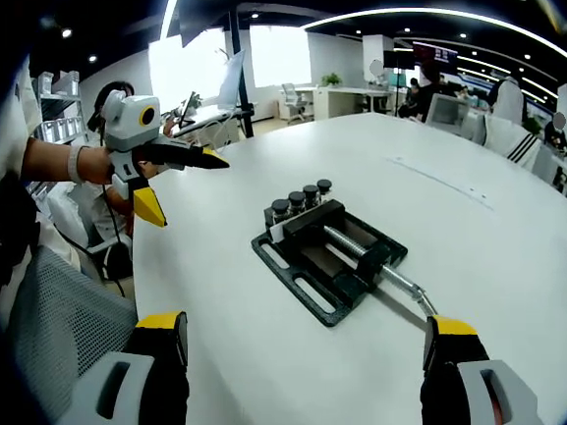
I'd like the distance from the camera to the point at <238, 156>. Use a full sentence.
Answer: From the viewpoint of this photo, the point at <238, 156> is 0.571 m away.
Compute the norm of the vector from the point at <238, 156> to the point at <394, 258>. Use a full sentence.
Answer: As the crow flies, the point at <238, 156> to the point at <394, 258> is 0.492 m.
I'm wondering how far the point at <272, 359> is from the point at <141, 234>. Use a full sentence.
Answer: The point at <141, 234> and the point at <272, 359> are 0.328 m apart.
